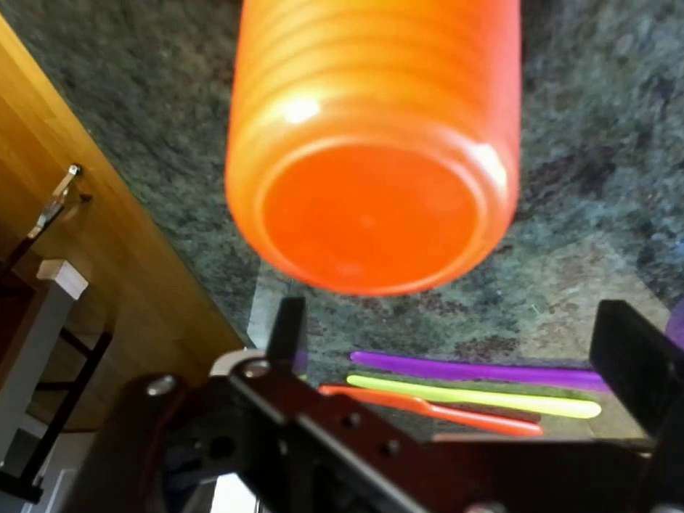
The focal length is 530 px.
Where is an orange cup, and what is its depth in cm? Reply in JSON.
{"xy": [372, 211], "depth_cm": 10.1}
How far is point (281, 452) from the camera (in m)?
0.102
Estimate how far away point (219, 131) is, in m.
0.195
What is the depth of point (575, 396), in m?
0.359
